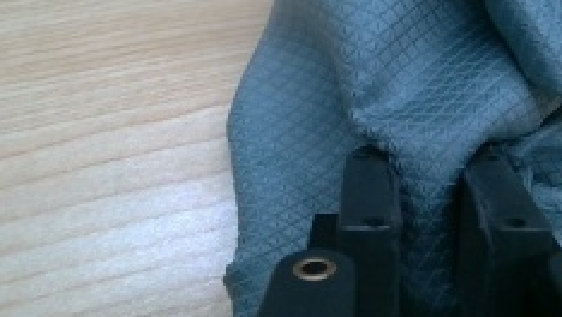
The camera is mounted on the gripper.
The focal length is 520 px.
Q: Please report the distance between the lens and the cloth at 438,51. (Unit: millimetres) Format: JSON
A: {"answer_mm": 95}
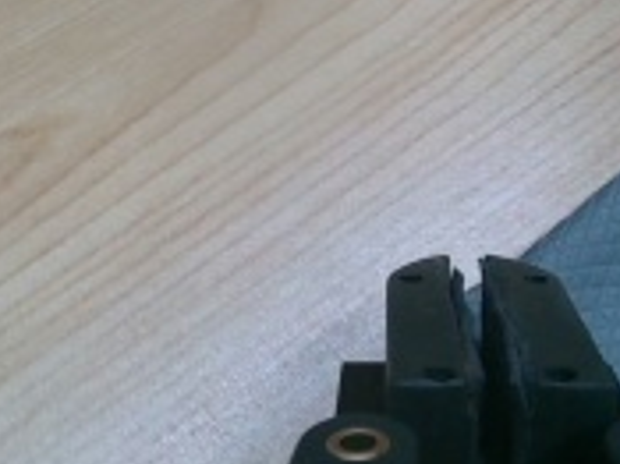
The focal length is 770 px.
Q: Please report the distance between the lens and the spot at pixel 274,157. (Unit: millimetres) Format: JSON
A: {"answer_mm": 138}
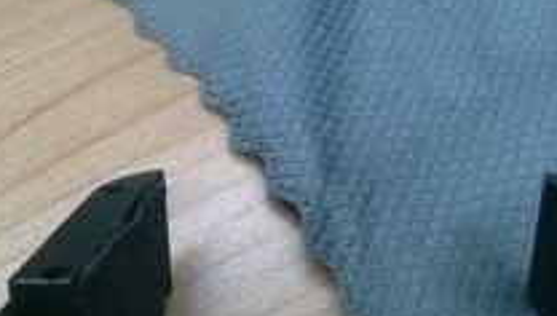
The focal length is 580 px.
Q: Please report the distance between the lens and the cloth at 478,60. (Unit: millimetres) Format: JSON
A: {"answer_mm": 133}
